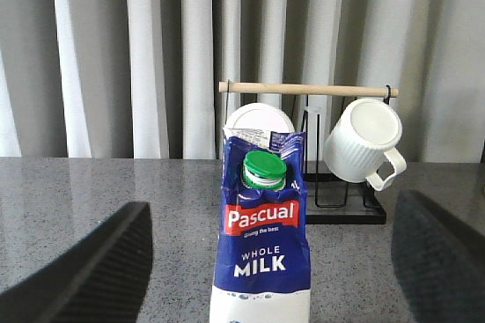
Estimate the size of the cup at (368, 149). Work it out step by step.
Real size ≈ 11.4 cm
Edge pixels: (348, 181), (393, 110)
Apparent size = √((393 - 348)² + (181 - 110)²) = 84 px
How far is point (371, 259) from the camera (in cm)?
52.3
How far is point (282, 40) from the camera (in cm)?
70.7
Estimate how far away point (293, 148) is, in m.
0.324
